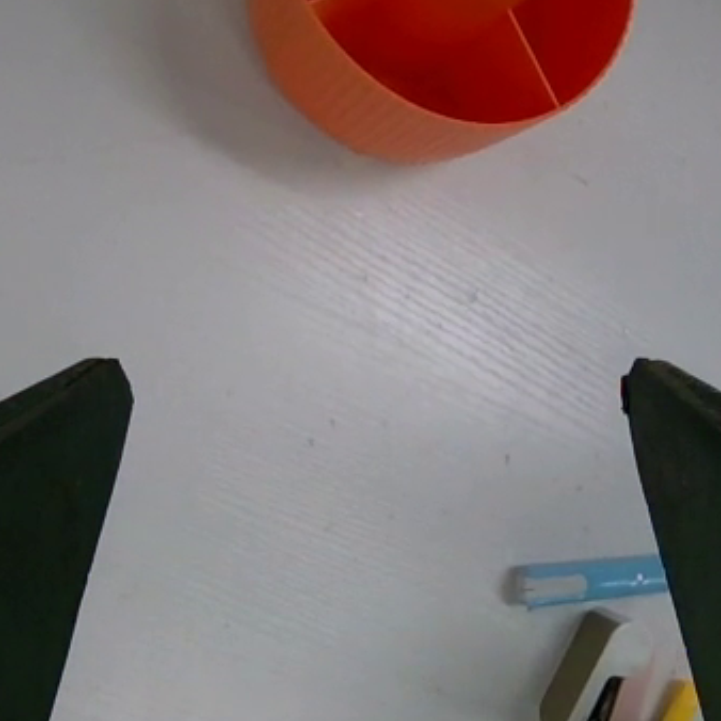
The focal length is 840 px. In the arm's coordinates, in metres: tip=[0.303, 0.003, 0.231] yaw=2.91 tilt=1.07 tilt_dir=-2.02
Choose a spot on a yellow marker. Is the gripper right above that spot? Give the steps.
Yellow marker: pixel (681, 709)
Spot straight below the gripper: (204, 389)
Gap right in the picture ≈ 0.239 m
Gap up in the picture ≈ -0.161 m
Picture right, in the arm's axes = (cos(yaw), sin(yaw)) = (cos(2.91), sin(2.91)) = (-0.973, 0.230)
Picture up, in the arm's axes = (-sin(yaw), cos(yaw)) = (-0.230, -0.973)
Move = gap right × picture right + gap up × picture up = 0.239 × (-0.973, 0.230) + (-0.161) × (-0.230, -0.973) = (-0.196, 0.212) m
New position = tip + move = (0.303, 0.003) + (-0.196, 0.212) = (0.107, 0.215) m
Length of the move = √((-0.196)² + 0.212²) = 0.289 m
Lined up (within 0.02 m)? 0.289 ≥ 0.02, so no
